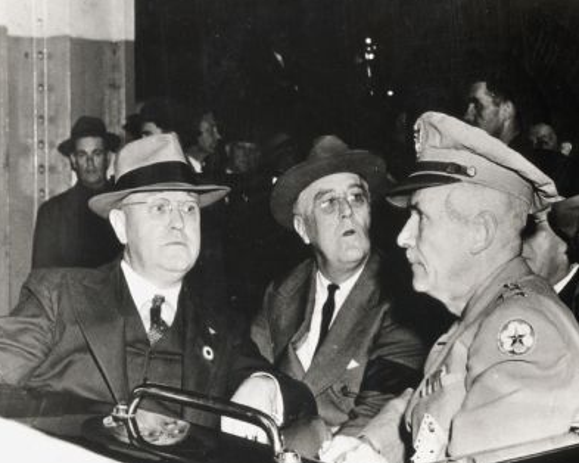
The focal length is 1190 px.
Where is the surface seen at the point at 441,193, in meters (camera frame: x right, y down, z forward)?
(0.45, -0.11, 3.52)

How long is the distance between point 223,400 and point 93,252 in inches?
23.5

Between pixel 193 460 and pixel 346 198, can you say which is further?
pixel 346 198

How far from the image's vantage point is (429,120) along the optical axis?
3.53m

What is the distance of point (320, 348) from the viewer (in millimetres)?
3612

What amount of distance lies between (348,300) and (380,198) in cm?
32

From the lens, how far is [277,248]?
143 inches

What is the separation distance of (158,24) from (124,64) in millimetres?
158

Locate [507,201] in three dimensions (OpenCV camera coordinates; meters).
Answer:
(0.64, -0.09, 3.49)

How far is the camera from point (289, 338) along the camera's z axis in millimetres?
3641

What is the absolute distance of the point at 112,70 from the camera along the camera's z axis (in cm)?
359

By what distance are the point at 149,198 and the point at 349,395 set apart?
2.79 feet

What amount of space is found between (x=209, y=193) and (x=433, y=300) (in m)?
0.75

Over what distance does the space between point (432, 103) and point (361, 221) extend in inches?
16.2

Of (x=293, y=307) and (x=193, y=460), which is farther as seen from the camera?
(x=293, y=307)

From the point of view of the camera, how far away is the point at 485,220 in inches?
137

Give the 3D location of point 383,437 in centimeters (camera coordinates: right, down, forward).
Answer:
(27, 59, 345)

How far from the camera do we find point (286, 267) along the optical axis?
3.62m

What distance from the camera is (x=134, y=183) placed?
12.0ft

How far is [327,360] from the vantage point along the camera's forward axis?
3.59 meters

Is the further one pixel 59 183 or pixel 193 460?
pixel 59 183
